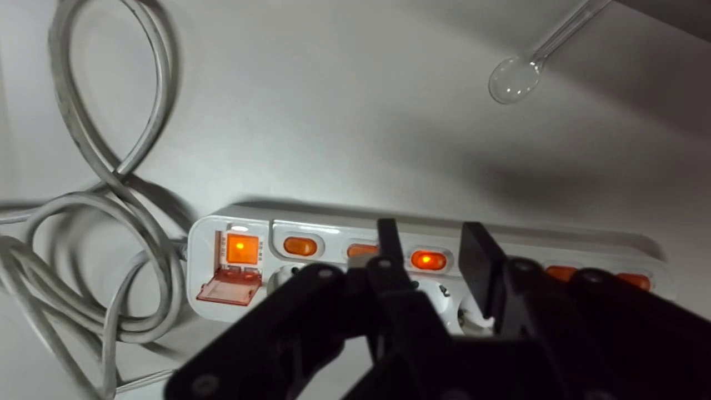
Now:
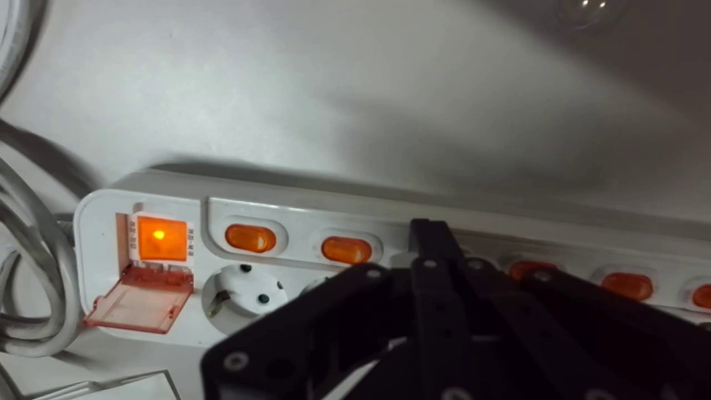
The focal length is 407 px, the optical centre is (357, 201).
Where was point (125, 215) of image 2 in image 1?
[220, 232]
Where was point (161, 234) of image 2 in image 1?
[241, 246]
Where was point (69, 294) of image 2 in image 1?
[175, 291]
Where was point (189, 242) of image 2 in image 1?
[259, 251]
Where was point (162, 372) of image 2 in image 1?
hidden
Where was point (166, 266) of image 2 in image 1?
[243, 268]
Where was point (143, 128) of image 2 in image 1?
[227, 178]
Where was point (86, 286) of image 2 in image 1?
[191, 282]
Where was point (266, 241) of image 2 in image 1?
[311, 248]
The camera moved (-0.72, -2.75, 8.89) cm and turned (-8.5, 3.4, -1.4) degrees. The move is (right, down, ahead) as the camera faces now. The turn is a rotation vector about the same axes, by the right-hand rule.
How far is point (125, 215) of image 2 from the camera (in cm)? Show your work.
Same point in image 1: (220, 232)
Lens distortion: small
Corrected for the turn = (220, 232) rotated by (8.5, -3.4, 1.4) degrees = (192, 168)
Shift in x = 192 - 125 = 67 px
Pixels from centre = 192 - 357 = -165 px
Depth = (focal length · move right - pixels from centre · move ahead) / shift = (407 · (-0.72) - (-165) · 8.89) / 67 = (-293.04 - (-1466.85)) / 67 = 1173.81 / 67 = 17.5 cm
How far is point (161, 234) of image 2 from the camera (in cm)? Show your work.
Same point in image 1: (241, 246)
Lens distortion: small
Corrected for the turn = (241, 246) rotated by (8.5, -3.4, 1.4) degrees = (215, 183)
Shift in x = 215 - 161 = 54 px
Pixels from centre = 215 - 357 = -142 px
Depth = (focal length · move right - pixels from centre · move ahead) / shift = (407 · (-0.72) - (-142) · 8.89) / 54 = (-293.04 - (-1262.38)) / 54 = 969.34 / 54 = 18.0 cm
